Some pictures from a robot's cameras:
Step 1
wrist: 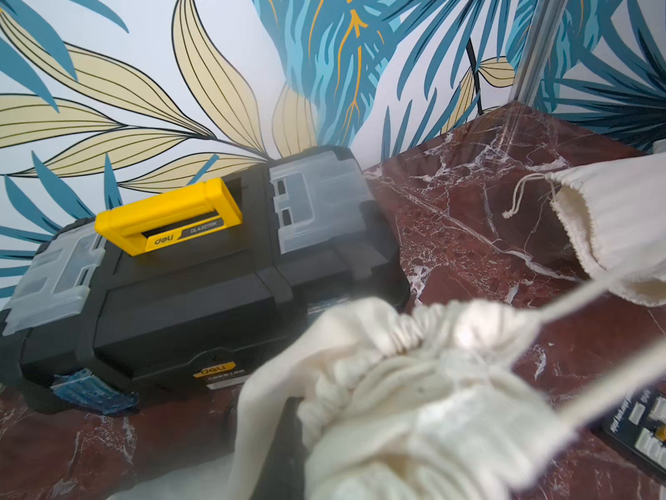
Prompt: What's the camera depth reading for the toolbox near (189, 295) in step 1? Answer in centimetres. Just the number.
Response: 23.9

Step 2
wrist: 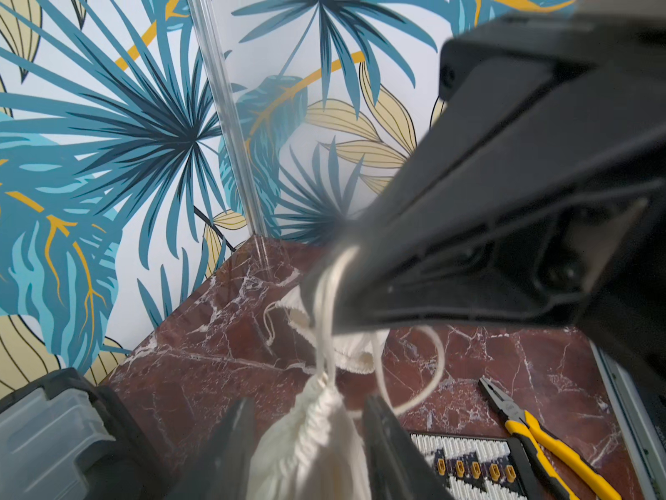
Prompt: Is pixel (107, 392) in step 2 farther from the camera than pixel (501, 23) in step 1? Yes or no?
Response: no

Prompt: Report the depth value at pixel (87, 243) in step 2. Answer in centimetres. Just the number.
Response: 41.5

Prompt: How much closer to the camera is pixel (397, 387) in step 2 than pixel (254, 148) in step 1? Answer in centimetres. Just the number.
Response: 6.3

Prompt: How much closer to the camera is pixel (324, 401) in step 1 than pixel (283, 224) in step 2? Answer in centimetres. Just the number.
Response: 71.3

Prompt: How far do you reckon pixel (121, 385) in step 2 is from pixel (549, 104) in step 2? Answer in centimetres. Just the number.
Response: 59.5

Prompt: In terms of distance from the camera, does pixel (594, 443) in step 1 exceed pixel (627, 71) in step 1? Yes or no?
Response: no

